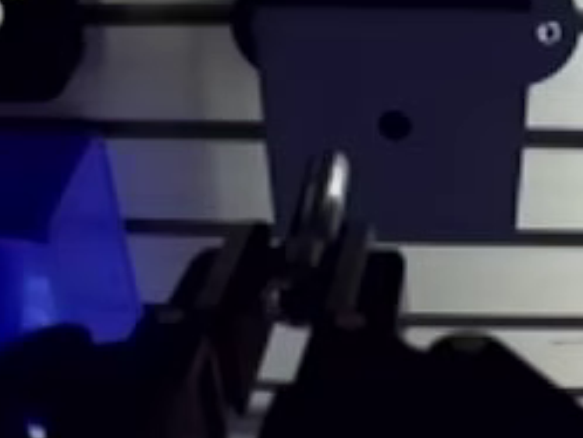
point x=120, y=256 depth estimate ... 38 cm
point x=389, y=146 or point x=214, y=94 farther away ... point x=214, y=94
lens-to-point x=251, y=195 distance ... 36 cm
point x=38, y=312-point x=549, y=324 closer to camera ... point x=38, y=312
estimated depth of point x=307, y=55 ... 24 cm
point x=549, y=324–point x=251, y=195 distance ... 15 cm
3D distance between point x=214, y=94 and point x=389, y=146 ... 10 cm
